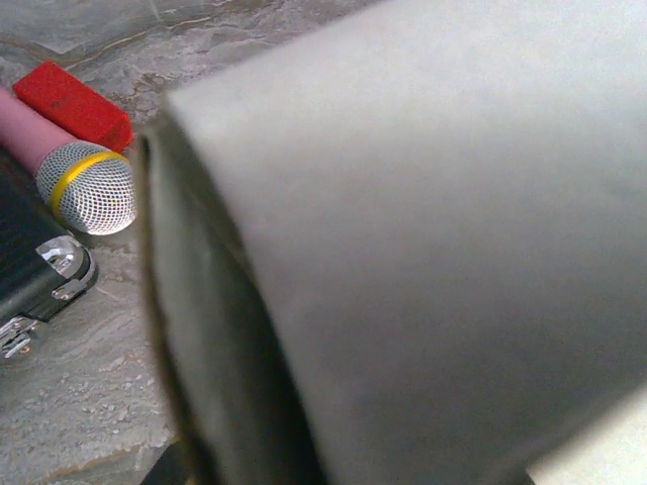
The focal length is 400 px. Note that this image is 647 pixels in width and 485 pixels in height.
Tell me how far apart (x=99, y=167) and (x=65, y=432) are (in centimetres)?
15.0

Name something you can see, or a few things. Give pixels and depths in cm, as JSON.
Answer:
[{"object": "microphone", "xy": [92, 189], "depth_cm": 21.6}, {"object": "red block", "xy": [73, 103], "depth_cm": 24.5}]

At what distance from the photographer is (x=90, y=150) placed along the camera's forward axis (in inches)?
8.80

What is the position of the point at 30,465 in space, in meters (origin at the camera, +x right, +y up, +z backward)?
(-0.160, -0.120, -0.211)

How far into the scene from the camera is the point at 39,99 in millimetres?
240

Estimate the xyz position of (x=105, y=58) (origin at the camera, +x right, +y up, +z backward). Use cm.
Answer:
(-16.5, 13.7, -29.1)

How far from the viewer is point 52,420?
22.0cm

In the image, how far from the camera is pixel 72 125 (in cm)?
24.1

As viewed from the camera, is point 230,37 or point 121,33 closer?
point 121,33

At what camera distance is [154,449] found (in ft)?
0.751

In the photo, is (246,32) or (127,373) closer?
(127,373)

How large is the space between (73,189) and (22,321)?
71mm

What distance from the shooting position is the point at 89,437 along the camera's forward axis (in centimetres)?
22.2

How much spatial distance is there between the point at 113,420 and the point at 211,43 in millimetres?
282

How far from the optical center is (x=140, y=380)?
0.237 meters

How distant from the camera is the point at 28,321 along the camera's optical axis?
196 millimetres

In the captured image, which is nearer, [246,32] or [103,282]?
[103,282]
